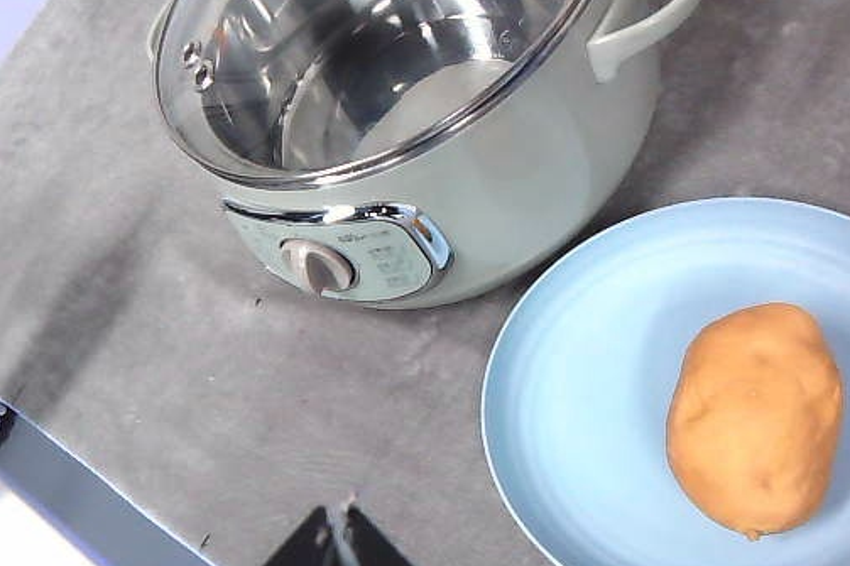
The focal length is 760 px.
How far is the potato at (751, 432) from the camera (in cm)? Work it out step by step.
Real size ≈ 9.2 cm
Endpoints: (733, 529), (776, 303)
Size in the image = √((776 − 733)² + (529 − 303)²) = 230 px
Depth = focal length × real size ÷ size in the image = 760 × 9.2 ÷ 230 = 30.4 cm
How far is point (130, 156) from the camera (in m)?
0.641
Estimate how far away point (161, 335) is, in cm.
54.0
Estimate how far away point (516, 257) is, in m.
0.388
